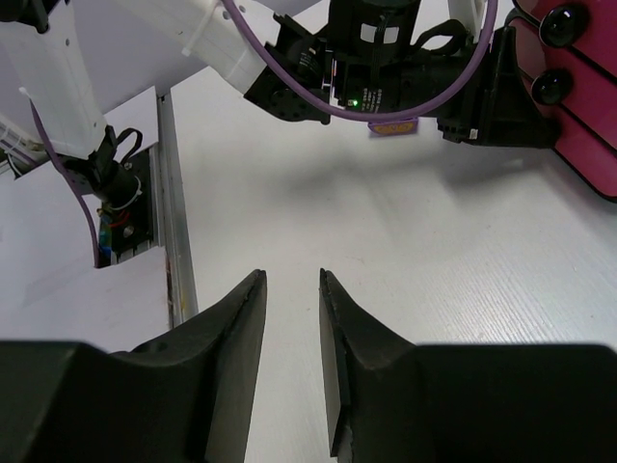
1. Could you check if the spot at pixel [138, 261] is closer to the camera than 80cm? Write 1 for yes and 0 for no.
1
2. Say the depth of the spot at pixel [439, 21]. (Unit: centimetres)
~56.7cm.
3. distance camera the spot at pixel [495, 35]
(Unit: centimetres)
~31.9cm.
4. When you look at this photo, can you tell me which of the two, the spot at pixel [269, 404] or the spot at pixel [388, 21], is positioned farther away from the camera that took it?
The spot at pixel [269, 404].
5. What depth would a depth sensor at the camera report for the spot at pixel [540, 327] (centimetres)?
~32.5cm.
